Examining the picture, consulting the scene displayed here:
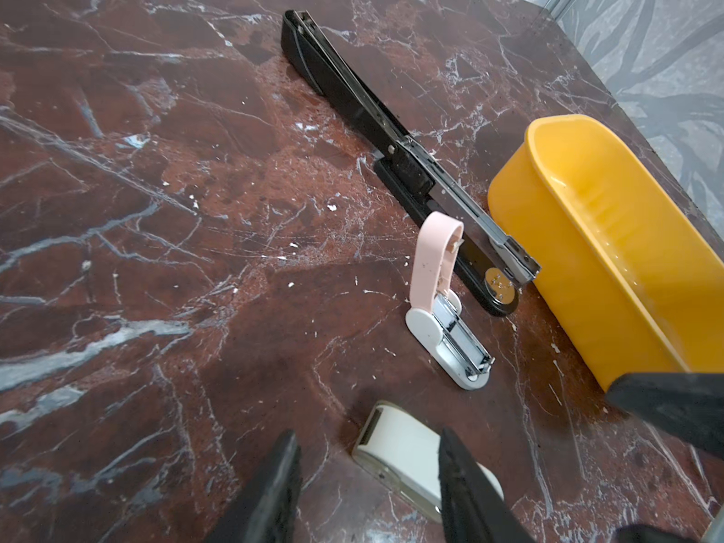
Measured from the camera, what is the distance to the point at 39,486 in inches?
4.69

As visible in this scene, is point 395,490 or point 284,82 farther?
point 284,82

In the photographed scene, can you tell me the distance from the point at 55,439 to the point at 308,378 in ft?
0.337

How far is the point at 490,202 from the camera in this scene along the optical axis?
27.9 centimetres

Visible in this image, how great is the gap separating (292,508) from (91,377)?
4.38 inches

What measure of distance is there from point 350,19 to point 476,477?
40.2 centimetres

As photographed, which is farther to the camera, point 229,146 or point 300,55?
point 300,55

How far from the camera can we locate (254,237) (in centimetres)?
19.2

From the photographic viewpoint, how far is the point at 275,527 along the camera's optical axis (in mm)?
76

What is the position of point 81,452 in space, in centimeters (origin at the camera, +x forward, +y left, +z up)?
(12.7, 11.3, -6.8)

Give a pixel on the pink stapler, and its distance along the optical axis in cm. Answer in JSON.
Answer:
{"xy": [433, 263], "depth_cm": 16.0}

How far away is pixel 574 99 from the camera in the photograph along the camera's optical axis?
19.00 inches

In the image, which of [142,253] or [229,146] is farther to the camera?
[229,146]

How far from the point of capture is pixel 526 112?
402 millimetres

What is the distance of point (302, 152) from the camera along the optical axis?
23.3cm

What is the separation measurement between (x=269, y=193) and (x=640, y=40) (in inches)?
30.77

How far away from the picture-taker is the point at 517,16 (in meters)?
0.548

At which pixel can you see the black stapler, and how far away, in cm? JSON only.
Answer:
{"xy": [405, 154], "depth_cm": 23.0}

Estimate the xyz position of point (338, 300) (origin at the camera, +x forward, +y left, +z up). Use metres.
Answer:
(0.194, 0.015, -0.017)
